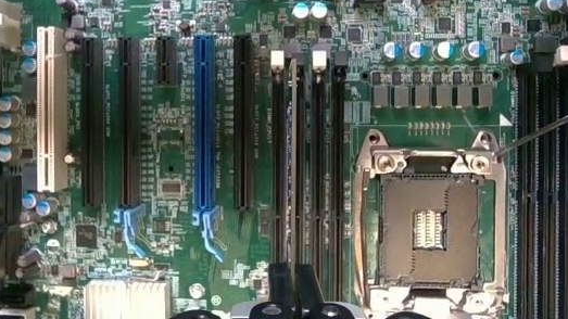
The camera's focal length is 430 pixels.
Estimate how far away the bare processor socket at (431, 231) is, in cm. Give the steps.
Actual size ≈ 7.8 cm
Opposite edges: (353, 231), (505, 231)
Size in the image = 505 − 353 = 152 px
Distance from the camera = focal length × actual size / size in the image = 430 × 7.8 / 152 = 22.1 cm
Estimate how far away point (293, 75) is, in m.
0.212
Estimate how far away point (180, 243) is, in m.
0.231
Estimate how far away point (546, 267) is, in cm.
21.3
